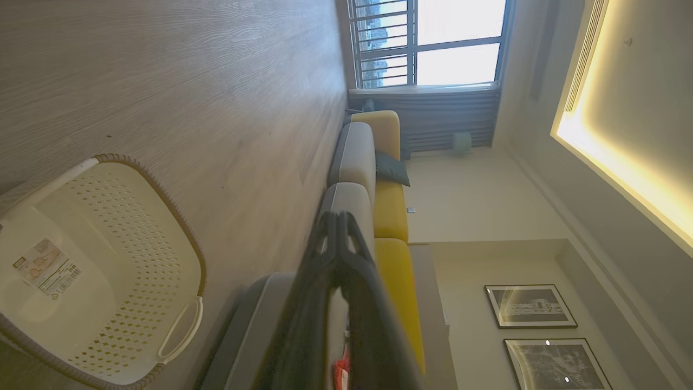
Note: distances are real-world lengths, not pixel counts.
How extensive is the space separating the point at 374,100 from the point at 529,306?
3.071 m

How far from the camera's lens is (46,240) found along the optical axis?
0.365 metres

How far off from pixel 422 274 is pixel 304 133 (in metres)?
1.649

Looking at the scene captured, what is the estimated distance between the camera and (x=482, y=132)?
4087 millimetres

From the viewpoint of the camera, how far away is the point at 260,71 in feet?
3.651

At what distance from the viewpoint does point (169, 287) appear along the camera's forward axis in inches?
19.02

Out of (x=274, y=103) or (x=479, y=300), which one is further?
(x=479, y=300)

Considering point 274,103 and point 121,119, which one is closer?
point 121,119

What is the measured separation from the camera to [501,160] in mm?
3952

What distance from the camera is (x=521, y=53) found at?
357.1 cm

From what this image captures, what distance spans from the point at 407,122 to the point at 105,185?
158.27 inches

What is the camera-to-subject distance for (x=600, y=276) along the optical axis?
233.8 centimetres

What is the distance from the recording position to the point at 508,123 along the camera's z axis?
404.5 cm

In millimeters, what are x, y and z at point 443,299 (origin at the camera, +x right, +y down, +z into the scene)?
(986, 1119, 2596)

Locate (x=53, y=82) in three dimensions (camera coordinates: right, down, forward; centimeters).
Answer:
(-45.9, -16.6, 39.5)

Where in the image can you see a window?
[433, 44]

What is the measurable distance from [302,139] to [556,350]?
9.016 feet

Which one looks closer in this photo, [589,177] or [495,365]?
[495,365]
